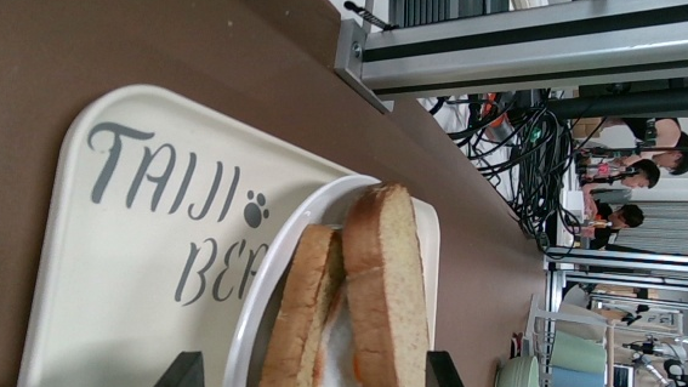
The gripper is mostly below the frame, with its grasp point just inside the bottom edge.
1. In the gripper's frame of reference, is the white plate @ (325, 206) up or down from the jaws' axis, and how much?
up: 1.8 inches
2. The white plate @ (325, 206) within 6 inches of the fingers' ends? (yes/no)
yes
